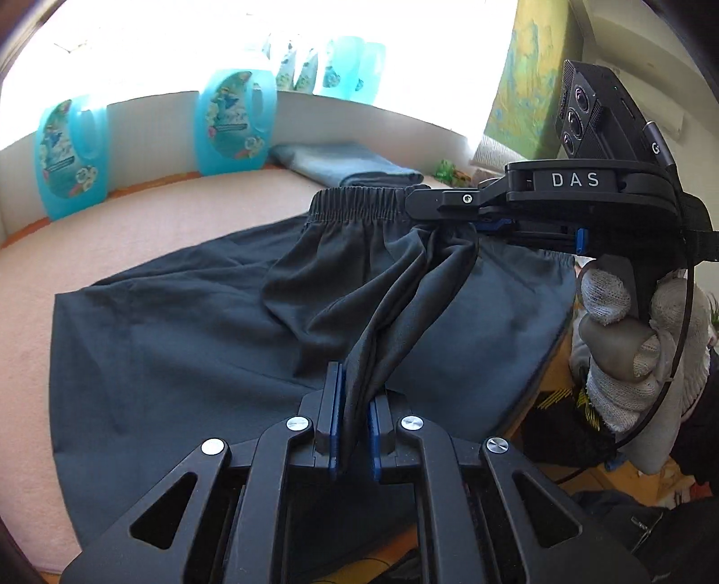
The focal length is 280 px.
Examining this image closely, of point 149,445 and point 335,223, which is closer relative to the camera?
point 149,445

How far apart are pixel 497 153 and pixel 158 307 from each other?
144.0 centimetres

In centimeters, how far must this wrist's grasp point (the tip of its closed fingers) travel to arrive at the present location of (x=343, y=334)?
2.9

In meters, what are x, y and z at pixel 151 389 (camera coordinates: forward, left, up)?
(0.119, 0.115, -0.051)

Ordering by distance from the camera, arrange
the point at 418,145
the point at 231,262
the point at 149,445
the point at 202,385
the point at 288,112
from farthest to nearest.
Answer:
the point at 418,145 > the point at 288,112 > the point at 231,262 > the point at 202,385 > the point at 149,445

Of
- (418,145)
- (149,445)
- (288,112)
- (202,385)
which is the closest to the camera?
(149,445)

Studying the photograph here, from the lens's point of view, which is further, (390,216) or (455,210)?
(390,216)

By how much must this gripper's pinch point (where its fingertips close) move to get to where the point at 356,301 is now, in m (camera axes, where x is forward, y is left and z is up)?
(0.024, -0.001, 0.033)

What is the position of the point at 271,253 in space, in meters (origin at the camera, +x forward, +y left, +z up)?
(0.226, 0.071, 0.038)

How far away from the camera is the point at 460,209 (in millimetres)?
143

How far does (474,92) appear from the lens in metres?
0.776

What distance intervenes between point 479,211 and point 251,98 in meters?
0.508

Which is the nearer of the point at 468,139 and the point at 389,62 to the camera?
the point at 389,62

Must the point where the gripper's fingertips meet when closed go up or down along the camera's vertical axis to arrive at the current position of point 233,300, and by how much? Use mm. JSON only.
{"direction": "up", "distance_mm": 33}

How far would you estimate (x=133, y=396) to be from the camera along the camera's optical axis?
0.362 feet

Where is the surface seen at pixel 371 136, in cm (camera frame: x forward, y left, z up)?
(71.7, -4.9, 47.4)

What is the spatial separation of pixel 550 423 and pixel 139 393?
73.0 cm

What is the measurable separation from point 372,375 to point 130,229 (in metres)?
0.358

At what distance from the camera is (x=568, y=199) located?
8.5 cm

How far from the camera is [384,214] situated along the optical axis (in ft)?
0.603

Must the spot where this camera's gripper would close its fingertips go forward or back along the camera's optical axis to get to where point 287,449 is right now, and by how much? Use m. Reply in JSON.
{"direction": "back", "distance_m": 0.064}

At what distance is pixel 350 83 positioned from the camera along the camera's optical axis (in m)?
0.641

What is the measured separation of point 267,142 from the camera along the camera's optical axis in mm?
491

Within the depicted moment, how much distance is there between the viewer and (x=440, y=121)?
2.719 feet

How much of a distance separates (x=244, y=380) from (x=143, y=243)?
9.34 inches

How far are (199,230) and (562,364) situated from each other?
0.886 m

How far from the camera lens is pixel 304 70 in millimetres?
581
